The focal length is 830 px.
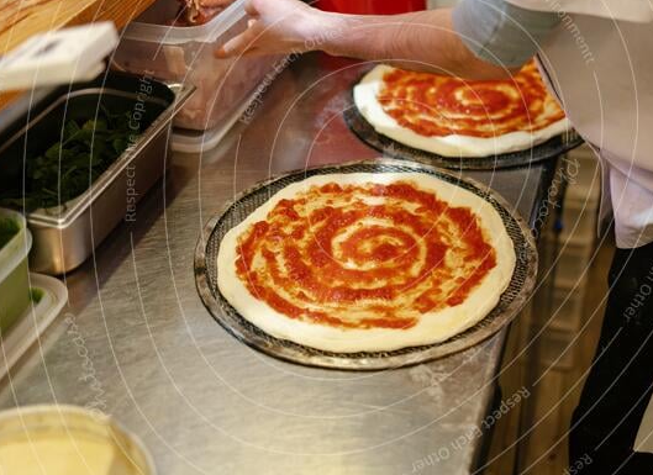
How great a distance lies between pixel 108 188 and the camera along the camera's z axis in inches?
38.0

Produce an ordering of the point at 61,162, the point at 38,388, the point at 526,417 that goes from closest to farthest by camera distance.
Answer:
the point at 38,388, the point at 61,162, the point at 526,417

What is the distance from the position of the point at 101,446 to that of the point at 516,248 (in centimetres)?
54

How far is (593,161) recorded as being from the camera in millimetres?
1284

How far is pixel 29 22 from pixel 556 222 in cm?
91

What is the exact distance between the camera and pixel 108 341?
906 mm

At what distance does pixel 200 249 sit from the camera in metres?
1.03

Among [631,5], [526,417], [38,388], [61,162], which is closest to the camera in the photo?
[631,5]

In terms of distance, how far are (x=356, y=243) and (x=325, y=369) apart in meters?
0.23

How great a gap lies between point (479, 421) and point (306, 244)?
0.34 metres

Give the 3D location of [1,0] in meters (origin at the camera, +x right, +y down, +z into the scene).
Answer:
(-0.33, -0.24, 0.86)

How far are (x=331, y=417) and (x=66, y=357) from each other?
11.2 inches

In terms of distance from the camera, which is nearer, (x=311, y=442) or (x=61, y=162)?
(x=311, y=442)

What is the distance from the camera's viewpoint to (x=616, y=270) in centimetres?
104

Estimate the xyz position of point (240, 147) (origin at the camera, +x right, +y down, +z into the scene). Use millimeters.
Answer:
(-124, -130, 1207)

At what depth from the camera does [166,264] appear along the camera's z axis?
1.01 metres

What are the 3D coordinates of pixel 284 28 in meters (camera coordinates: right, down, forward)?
(-0.05, -0.25, 1.01)

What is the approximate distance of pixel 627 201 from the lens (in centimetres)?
95

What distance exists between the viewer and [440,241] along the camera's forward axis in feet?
3.51

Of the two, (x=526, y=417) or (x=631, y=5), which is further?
(x=526, y=417)

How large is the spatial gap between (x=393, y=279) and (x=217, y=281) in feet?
0.69

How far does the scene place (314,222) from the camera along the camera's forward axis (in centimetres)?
109

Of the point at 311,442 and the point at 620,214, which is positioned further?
the point at 620,214
